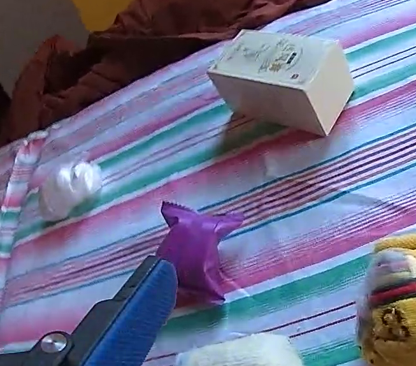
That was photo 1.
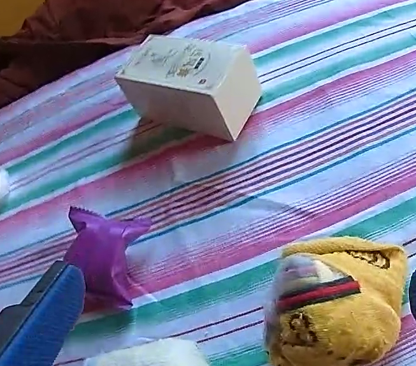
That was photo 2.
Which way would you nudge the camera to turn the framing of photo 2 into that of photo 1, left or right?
left
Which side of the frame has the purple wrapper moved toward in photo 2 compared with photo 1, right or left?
left
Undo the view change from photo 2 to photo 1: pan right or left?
right
